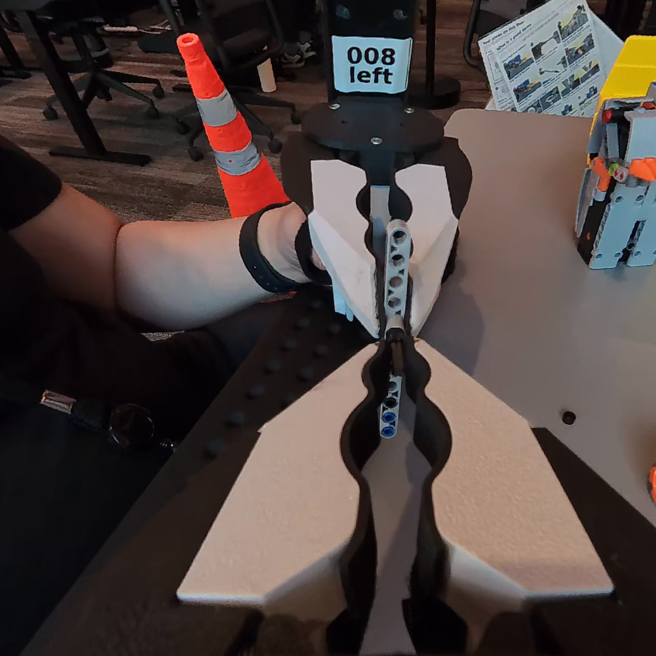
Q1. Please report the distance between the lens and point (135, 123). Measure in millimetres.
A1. 2957 millimetres

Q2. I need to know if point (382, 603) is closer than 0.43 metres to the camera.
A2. yes

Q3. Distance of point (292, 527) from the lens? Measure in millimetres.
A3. 73 millimetres

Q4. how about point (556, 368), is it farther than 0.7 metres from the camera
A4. no

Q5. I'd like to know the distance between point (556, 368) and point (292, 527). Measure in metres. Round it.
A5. 0.26 metres

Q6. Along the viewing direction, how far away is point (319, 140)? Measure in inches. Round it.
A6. 9 inches

